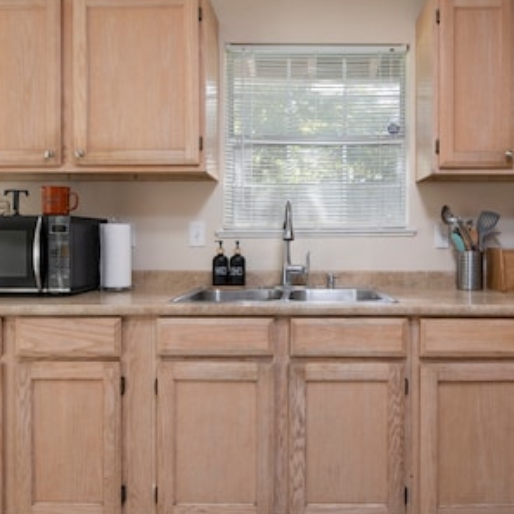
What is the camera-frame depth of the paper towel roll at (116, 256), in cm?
235.5
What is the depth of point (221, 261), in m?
2.52
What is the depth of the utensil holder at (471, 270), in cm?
243.9
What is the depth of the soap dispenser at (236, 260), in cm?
252.5
